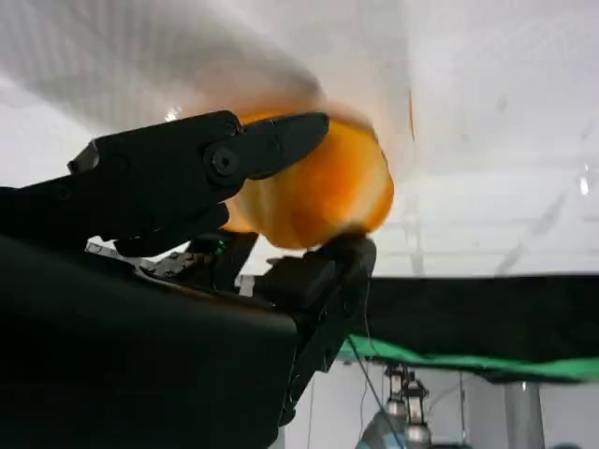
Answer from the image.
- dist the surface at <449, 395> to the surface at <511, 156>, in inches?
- 61.2 inches
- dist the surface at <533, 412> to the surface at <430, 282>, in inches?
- 33.6 inches
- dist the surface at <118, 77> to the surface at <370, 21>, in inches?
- 3.7 inches
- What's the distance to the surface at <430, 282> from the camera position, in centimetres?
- 81.8 centimetres
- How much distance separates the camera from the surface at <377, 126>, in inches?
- 5.8 inches
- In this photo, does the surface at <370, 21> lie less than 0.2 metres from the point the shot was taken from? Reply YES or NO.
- YES
